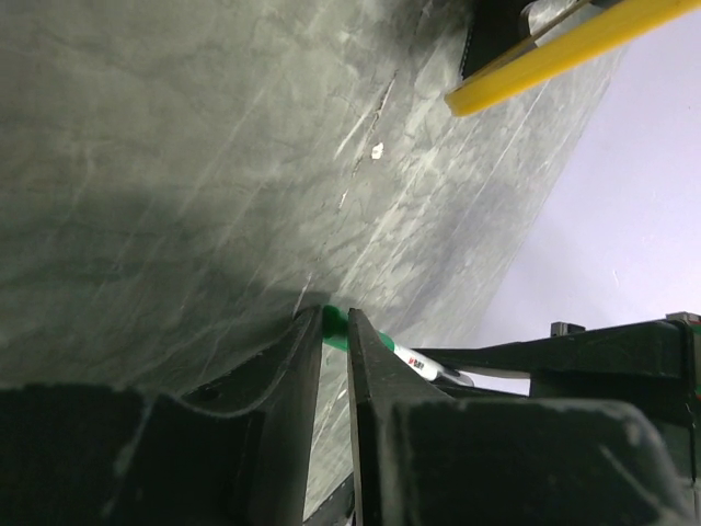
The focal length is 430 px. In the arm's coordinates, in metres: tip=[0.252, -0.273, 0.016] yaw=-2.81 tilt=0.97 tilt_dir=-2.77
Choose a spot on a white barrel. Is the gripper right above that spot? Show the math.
White barrel: at (425, 365)
Going straight down, the gripper lands at: (317, 307)
Error right in the image ≈ 0.037 m
Error up in the image ≈ -0.062 m
Image right, in the arm's axes = (cos(yaw), sin(yaw)) = (cos(-2.81), sin(-2.81)) = (-0.946, -0.326)
Image up, in the arm's axes = (-sin(yaw), cos(yaw)) = (0.326, -0.946)
Move = error right * image right + error up * image up = 0.037 * (-0.946, -0.326) + (-0.062) * (0.326, -0.946) = (-0.055, 0.047) m
Goal = tip + move = (0.252, -0.273) + (-0.055, 0.047) = (0.197, -0.226) m
Distance to move = sqrt((-0.055)^2 + 0.047^2) = 0.072 m
Lined up (within 0.02 m)? 0.072 >= 0.02, so no
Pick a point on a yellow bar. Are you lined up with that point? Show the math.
Yellow bar: at (570, 44)
Going straight down, the gripper lands at: (317, 307)
Error right in the image ≈ 0.016 m
Error up in the image ≈ 0.095 m
Image right, in the arm's axes = (cos(yaw), sin(yaw)) = (cos(-2.81), sin(-2.81)) = (-0.946, -0.326)
Image up, in the arm's axes = (-sin(yaw), cos(yaw)) = (0.326, -0.946)
Move = error right * image right + error up * image up = 0.016 * (-0.946, -0.326) + 0.095 * (0.326, -0.946) = (0.016, -0.095) m
Goal = tip + move = (0.252, -0.273) + (0.016, -0.095) = (0.268, -0.368) m
Distance to move = sqrt(0.016^2 + (-0.095)^2) = 0.096 m
Lined up (within 0.02 m)? 0.096 >= 0.02, so no
